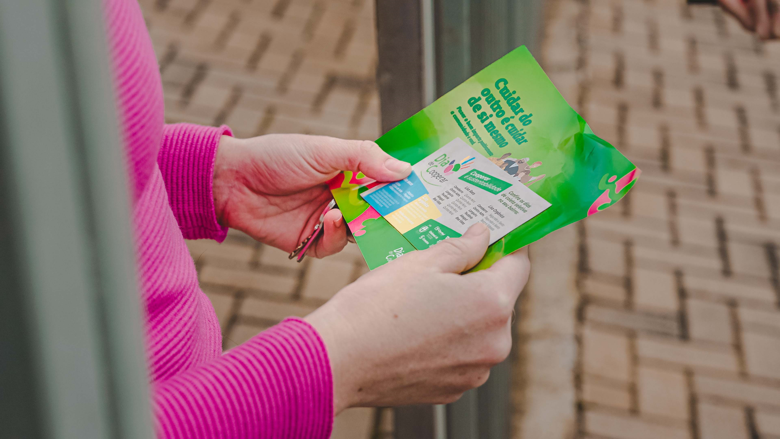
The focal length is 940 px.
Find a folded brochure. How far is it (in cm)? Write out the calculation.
Position in the image: (484, 168)
Opposite edges: (341, 212), (599, 137)
Size in pixels = sqrt((599 - 341)^2 + (212 - 137)^2) = 269 px
Real size ≈ 20.9 cm
Distance from the camera = focal length * real size / size in pixels = 940 * 20.9 / 269 = 73.0 cm
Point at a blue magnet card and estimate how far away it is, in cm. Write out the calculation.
Position in the image: (394, 194)
Opposite edges: (366, 201), (424, 185)
Size in pixels = sqrt((424 - 366)^2 + (201 - 185)^2) = 60 px
Real size ≈ 4.8 cm
Distance from the camera = focal length * real size / size in pixels = 940 * 4.8 / 60 = 75.2 cm
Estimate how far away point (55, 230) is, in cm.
36.1
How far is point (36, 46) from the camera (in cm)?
35.5
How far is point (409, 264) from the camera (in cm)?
64.1
